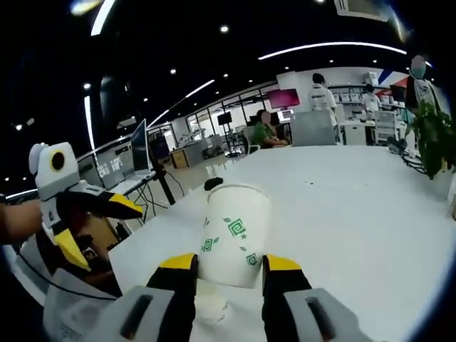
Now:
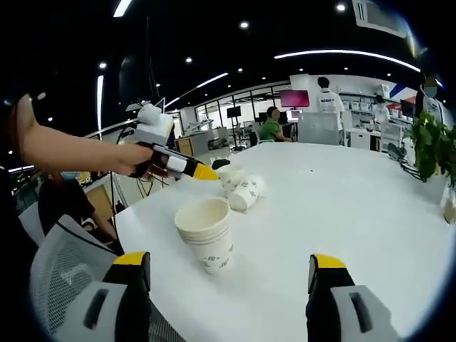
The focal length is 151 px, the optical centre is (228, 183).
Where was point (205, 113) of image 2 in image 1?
[196, 123]
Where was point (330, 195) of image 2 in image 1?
[334, 214]
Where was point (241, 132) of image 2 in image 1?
[235, 137]
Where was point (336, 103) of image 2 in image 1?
[327, 99]
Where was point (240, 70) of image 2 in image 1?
[226, 75]
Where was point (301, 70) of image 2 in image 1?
[286, 68]
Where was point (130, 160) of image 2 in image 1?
moved
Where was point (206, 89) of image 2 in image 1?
[194, 98]
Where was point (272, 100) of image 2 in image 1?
[261, 102]
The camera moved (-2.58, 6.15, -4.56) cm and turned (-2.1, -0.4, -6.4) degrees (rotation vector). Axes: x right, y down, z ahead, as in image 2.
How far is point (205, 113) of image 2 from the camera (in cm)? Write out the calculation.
Same point in image 1: (196, 123)
Lens distortion: too large to triangulate
Depth: about 539.7 cm
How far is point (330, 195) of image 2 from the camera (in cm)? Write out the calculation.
Same point in image 1: (334, 214)
Lens distortion: too large to triangulate
Depth: about 34.5 cm
